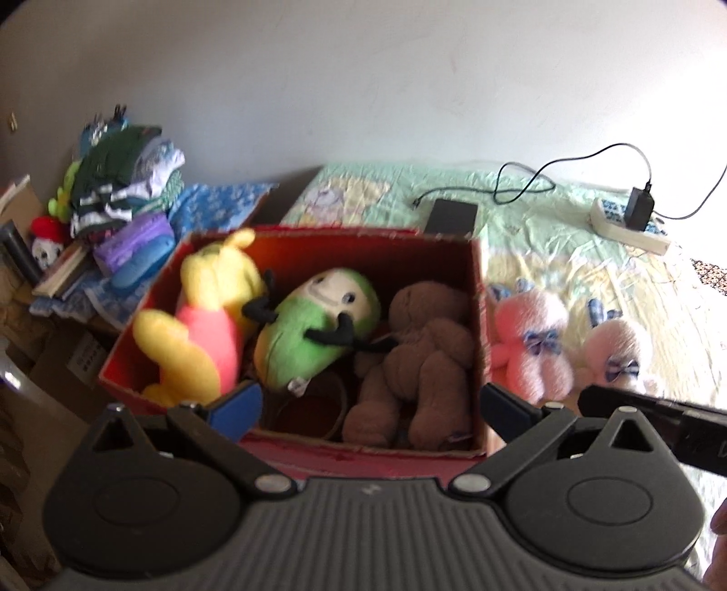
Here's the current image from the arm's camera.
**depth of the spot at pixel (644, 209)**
15.8 in

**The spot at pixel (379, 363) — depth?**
10.4 in

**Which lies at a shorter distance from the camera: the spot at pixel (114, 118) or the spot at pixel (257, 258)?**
The spot at pixel (257, 258)

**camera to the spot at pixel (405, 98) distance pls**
22.0 in

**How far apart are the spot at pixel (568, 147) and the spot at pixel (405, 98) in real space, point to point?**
13.2 in

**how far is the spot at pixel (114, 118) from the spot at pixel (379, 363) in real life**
37.6 in

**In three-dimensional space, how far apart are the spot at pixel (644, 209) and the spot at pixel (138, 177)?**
36.4 in

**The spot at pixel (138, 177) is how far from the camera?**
20.8 in

